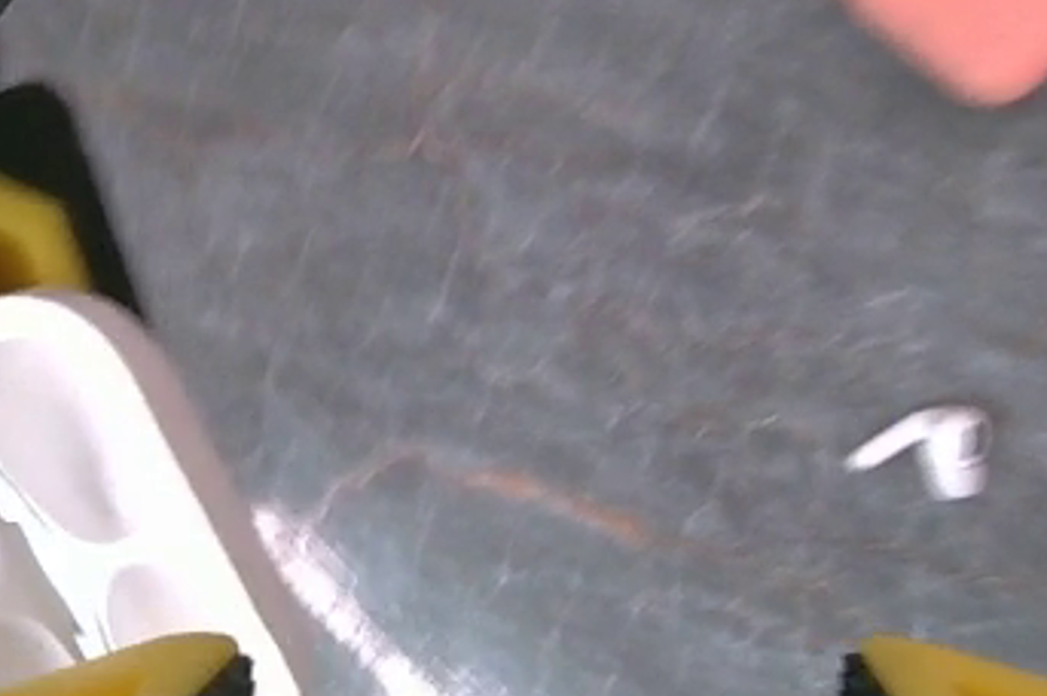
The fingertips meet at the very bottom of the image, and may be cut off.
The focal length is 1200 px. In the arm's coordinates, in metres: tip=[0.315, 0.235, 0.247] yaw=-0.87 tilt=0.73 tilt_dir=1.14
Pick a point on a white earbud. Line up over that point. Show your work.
White earbud: pixel (947, 435)
Going straight down, the gripper lands at: (865, 543)
Gap right in the picture: about 0.023 m
Gap up in the picture: about 0.027 m
Picture right, in the arm's axes = (cos(yaw), sin(yaw)) = (cos(-0.87), sin(-0.87)) = (0.645, -0.764)
Picture up, in the arm's axes = (-sin(yaw), cos(yaw)) = (0.764, 0.645)
Move = gap right * picture right + gap up * picture up = 0.023 * (0.645, -0.764) + 0.027 * (0.764, 0.645) = (0.035, 0.000) m
New position = tip + move = (0.315, 0.235) + (0.035, 0.000) = (0.350, 0.235) m
Length of the move = sqrt(0.035^2 + 0.000^2) = 0.035 m
Lined up before the move (within 0.02 m)? 0.035 >= 0.02, so no
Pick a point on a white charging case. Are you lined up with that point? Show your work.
White charging case: pixel (19, 511)
Going straight down, the gripper lands at: (865, 543)
Gap right in the picture: about -0.065 m
Gap up in the picture: about 0.013 m
Picture right, in the arm's axes = (cos(yaw), sin(yaw)) = (cos(-0.87), sin(-0.87)) = (0.645, -0.764)
Picture up, in the arm's axes = (-sin(yaw), cos(yaw)) = (0.764, 0.645)
Move = gap right * picture right + gap up * picture up = -0.065 * (0.645, -0.764) + 0.013 * (0.764, 0.645) = (-0.032, 0.058) m
New position = tip + move = (0.315, 0.235) + (-0.032, 0.058) = (0.283, 0.293) m
Length of the move = sqrt((-0.032)^2 + 0.058^2) = 0.066 m
Lined up (within 0.02 m)? 0.066 >= 0.02, so no
